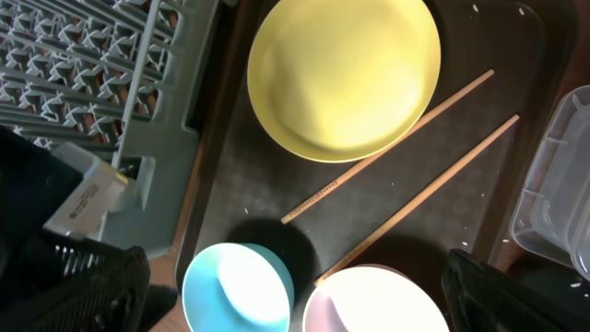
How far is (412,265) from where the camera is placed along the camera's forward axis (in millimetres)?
277

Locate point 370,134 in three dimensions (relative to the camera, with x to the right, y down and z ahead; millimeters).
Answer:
(75, -29, 290)

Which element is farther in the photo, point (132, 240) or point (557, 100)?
point (132, 240)

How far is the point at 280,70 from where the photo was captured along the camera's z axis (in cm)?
32.1

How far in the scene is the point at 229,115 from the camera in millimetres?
345

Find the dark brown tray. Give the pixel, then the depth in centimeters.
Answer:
[248, 199], 33.5 centimeters

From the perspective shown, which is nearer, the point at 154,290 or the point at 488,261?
the point at 154,290

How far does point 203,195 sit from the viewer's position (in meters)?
0.356

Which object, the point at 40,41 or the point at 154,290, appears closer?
the point at 154,290

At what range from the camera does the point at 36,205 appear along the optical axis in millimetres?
150

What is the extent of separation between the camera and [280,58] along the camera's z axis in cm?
32.0

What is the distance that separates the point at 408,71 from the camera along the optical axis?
275 millimetres

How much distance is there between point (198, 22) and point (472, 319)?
331 mm

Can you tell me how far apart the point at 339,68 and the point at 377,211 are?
14.6 cm

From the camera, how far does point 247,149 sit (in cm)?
33.7

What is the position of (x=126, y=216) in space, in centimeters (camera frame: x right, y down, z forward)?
(-16.8, 5.2, 30.2)

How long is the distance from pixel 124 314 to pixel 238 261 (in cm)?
25.9

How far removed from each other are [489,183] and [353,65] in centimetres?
16.3
